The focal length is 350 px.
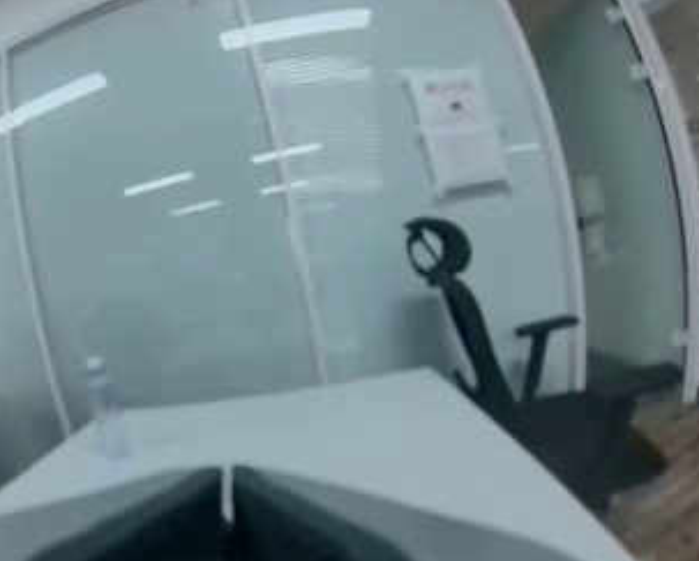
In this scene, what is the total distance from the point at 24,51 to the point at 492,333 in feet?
7.595

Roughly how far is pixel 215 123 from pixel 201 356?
2.800 ft

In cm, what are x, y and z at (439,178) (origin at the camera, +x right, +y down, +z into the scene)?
(33.1, -36.0, 128.7)

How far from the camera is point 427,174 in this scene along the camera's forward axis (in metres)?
1.281

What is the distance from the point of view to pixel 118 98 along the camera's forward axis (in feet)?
3.438

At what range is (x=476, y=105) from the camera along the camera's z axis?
1309mm

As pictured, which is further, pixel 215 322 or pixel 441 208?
pixel 441 208

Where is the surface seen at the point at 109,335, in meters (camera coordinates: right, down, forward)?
(-0.878, 0.207, 1.067)

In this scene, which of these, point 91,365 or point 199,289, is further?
point 199,289

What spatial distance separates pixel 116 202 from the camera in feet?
3.478

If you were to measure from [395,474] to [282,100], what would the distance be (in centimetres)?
118.8

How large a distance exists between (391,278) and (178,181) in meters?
0.828

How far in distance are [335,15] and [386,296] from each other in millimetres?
1085

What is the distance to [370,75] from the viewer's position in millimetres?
1233

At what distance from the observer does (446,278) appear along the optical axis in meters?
0.857

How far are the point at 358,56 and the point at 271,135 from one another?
458mm

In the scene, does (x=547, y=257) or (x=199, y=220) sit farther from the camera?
(x=547, y=257)

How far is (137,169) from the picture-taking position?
107.3 cm

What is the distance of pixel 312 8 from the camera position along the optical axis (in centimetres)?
118.8

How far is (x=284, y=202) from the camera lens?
118.0 cm

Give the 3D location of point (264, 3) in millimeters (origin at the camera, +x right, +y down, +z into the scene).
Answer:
(-252, -1092, 1151)
